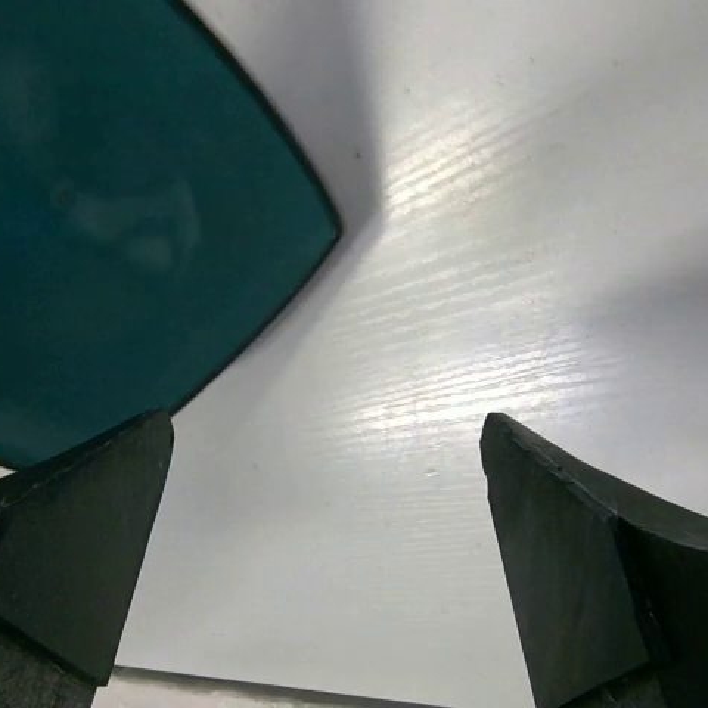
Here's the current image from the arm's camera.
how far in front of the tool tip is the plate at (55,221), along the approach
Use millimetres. 77 millimetres
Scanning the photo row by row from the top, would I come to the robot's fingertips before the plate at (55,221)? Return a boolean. false
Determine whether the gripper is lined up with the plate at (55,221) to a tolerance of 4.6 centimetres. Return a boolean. false
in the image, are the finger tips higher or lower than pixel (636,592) higher
